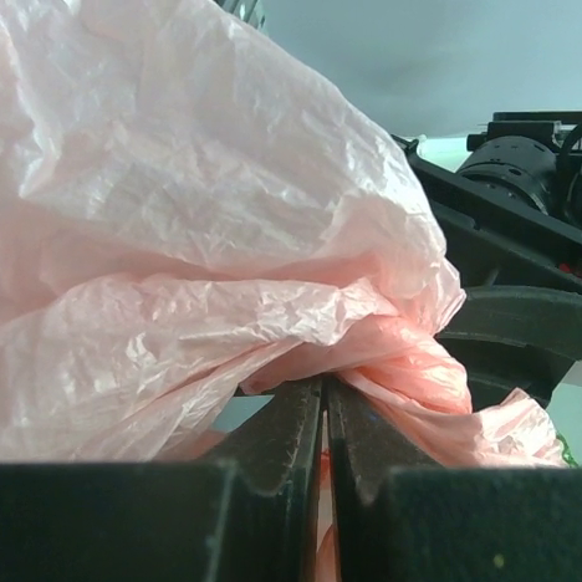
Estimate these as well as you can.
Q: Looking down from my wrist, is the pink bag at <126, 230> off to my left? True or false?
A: true
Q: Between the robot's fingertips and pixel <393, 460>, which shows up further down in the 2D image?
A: pixel <393, 460>
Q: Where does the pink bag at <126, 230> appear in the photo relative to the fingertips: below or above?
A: above
